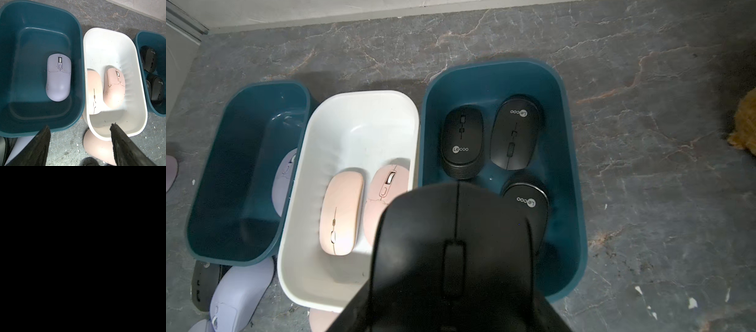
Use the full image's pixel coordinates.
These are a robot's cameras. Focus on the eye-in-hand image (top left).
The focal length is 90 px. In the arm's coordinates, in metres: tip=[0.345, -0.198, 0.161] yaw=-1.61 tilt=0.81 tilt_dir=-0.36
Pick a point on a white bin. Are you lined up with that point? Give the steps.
White bin: at (139, 111)
Where the gripper would land, going straight down: (66, 121)
Error right in the image ≈ 0.191 m
Error up in the image ≈ 0.011 m
Image right, in the arm's axes = (cos(yaw), sin(yaw)) = (cos(-1.61), sin(-1.61)) = (-0.039, -0.999)
Image up, in the arm's axes = (-sin(yaw), cos(yaw)) = (0.999, -0.039)
Move = error right · image right + error up · image up = 0.191 · (-0.039, -0.999) + 0.011 · (0.999, -0.039) = (0.004, -0.191) m
New position = tip + move = (0.345, -0.198) + (0.004, -0.191) = (0.349, -0.389) m
Length of the move = √(0.004² + (-0.191)²) = 0.191 m
Lined up (within 0.02 m)? 0.191 ≥ 0.02, so no
